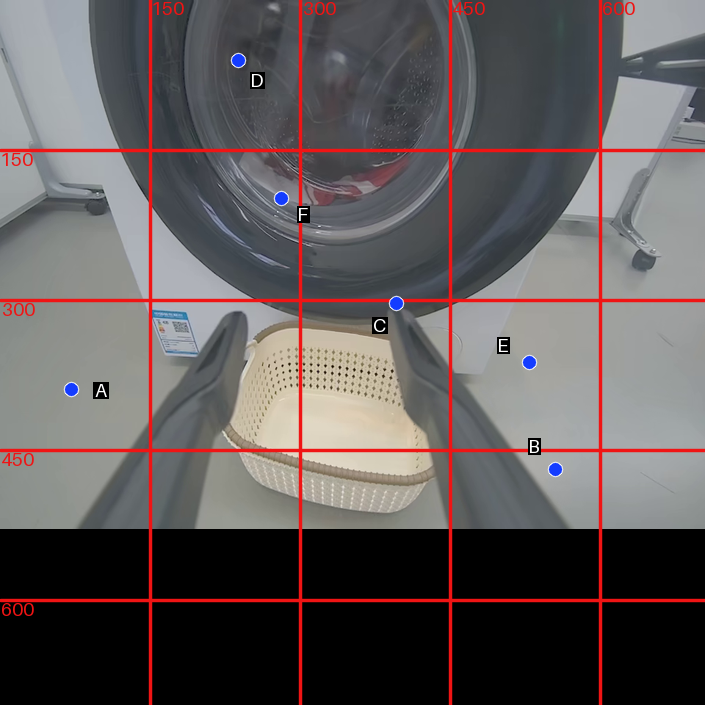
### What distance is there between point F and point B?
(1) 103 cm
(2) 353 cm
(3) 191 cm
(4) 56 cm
(4) 56 cm

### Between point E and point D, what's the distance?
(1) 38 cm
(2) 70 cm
(2) 70 cm

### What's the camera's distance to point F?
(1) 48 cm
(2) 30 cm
(1) 48 cm

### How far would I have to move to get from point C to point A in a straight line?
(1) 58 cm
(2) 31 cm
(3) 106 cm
(1) 58 cm

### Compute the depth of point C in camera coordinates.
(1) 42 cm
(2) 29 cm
(1) 42 cm

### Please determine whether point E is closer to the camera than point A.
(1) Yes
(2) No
(2) No

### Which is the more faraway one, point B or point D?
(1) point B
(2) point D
(1) point B

